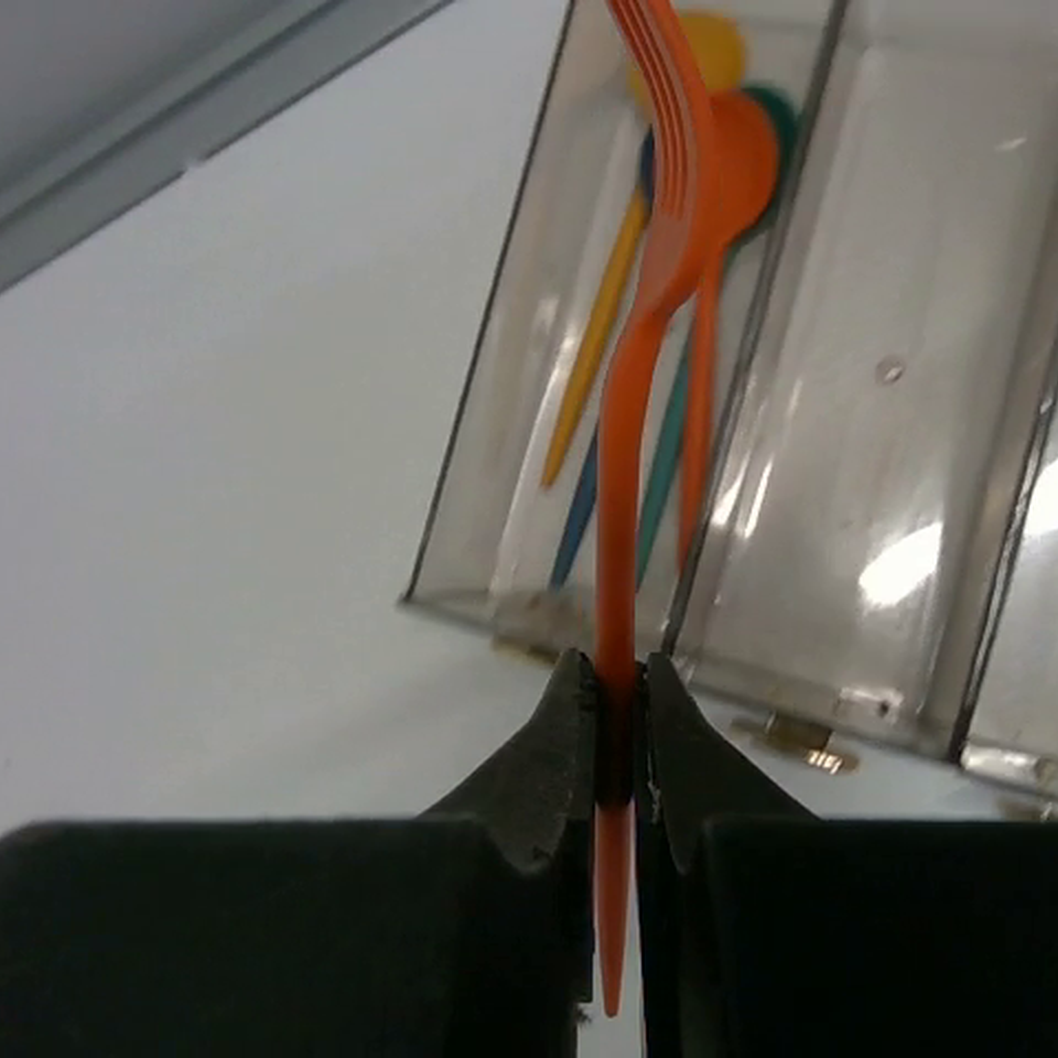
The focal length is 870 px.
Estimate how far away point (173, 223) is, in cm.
34.9
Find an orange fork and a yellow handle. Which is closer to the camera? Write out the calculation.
Orange fork: pixel (684, 232), depth ~ 11.6 cm
Yellow handle: pixel (560, 441), depth ~ 30.3 cm
Depths: 11.6 < 30.3
Closer to the camera: orange fork
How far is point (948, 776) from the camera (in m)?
0.276
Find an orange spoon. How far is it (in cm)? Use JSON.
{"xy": [746, 142], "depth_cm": 27.3}
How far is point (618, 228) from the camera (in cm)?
30.7
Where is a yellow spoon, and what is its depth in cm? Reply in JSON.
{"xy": [717, 42], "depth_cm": 29.1}
